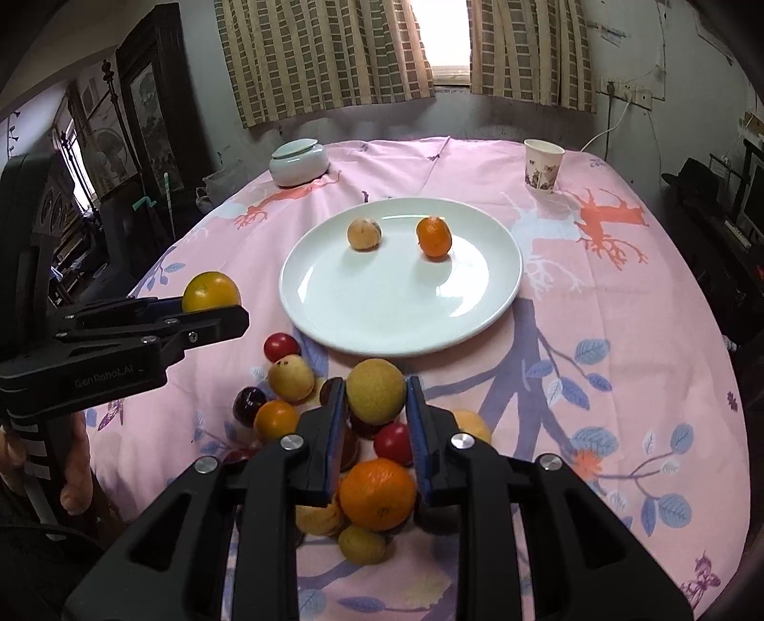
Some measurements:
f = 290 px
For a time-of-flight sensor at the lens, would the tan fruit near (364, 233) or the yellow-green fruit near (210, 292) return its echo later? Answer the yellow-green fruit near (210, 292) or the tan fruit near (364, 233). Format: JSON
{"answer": "the tan fruit"}
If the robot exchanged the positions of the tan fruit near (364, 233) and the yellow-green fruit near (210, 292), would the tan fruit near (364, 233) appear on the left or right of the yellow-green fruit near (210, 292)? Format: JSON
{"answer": "left"}
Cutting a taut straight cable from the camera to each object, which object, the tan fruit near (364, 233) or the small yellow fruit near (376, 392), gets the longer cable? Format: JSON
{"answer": "the tan fruit"}
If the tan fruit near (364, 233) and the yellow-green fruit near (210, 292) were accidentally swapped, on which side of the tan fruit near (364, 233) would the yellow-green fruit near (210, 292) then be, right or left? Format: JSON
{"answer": "right"}
